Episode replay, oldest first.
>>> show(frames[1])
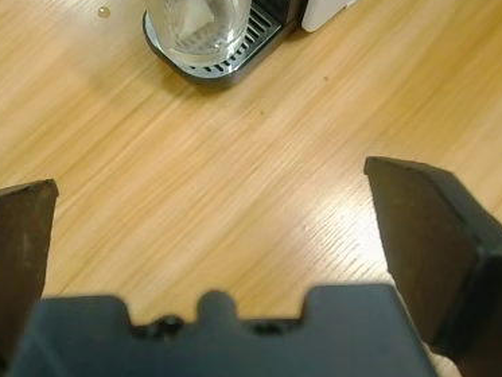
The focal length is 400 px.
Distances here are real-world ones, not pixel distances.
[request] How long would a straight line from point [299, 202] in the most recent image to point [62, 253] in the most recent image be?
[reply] The actual distance between point [299, 202] in the most recent image and point [62, 253] in the most recent image is close to 16.7 centimeters.
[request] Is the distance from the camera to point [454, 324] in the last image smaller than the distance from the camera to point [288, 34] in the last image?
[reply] Yep.
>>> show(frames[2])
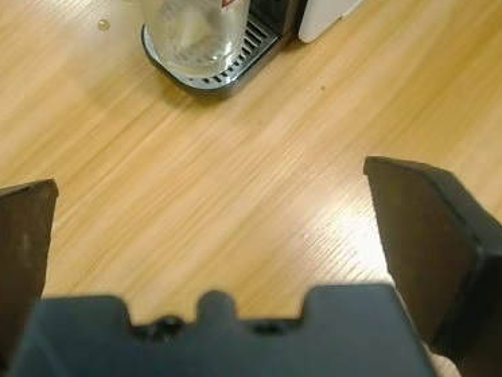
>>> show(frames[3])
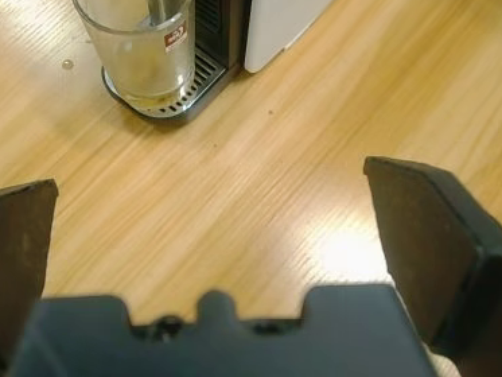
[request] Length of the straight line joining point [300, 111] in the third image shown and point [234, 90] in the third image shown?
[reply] The distance separating point [300, 111] in the third image shown and point [234, 90] in the third image shown is roughly 5.8 centimeters.
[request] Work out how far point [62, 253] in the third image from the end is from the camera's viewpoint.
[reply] The range from the camera to point [62, 253] in the third image from the end is 25.8 centimeters.
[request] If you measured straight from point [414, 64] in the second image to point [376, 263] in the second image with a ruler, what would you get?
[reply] Going straight from point [414, 64] in the second image to point [376, 263] in the second image covers 15.8 centimeters.
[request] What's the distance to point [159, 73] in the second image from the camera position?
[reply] From where the picture was taken, point [159, 73] in the second image is about 30.8 centimeters away.
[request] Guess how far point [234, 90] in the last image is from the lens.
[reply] The distance from the camera to point [234, 90] in the last image is 34.7 centimeters.
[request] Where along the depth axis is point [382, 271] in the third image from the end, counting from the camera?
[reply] Point [382, 271] in the third image from the end has a depth from the camera of 27.7 centimeters.
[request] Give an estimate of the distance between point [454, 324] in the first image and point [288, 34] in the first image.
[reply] The estimated distance from point [288, 34] in the first image to point [454, 324] in the first image is 27.7 centimeters.
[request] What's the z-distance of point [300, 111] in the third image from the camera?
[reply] Point [300, 111] in the third image lies at roughly 34.6 centimeters from the camera.
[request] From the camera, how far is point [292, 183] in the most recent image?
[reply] The z-distance from the camera to point [292, 183] in the most recent image is 32.1 centimeters.
